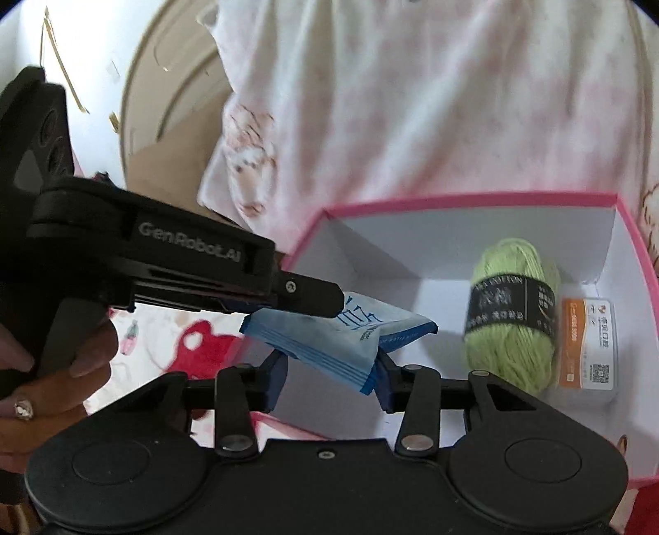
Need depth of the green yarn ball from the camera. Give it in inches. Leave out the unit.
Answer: 7.1
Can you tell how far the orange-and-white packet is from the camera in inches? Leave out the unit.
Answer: 6.7
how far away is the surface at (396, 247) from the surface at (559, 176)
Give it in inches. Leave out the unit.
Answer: 6.9
